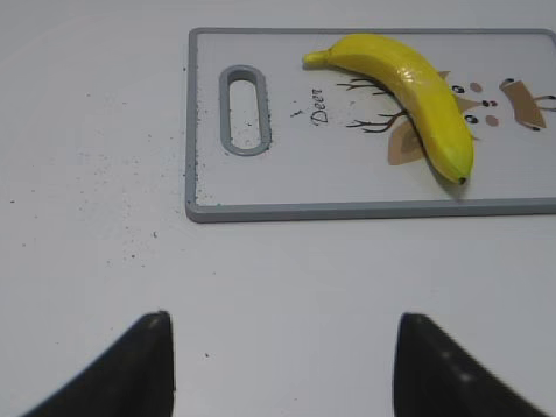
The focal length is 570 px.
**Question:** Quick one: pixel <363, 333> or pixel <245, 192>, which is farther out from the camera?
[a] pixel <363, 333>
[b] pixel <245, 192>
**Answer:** [b] pixel <245, 192>

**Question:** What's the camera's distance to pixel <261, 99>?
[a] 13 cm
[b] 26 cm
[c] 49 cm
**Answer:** [c] 49 cm

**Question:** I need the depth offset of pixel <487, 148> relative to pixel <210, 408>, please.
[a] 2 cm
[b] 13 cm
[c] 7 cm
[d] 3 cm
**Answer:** [b] 13 cm

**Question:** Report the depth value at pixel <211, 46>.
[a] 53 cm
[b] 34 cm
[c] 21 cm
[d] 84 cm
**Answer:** [a] 53 cm

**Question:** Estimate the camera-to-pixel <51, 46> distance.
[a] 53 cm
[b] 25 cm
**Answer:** [a] 53 cm

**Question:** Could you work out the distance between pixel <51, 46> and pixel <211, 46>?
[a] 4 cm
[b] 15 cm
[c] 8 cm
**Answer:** [b] 15 cm

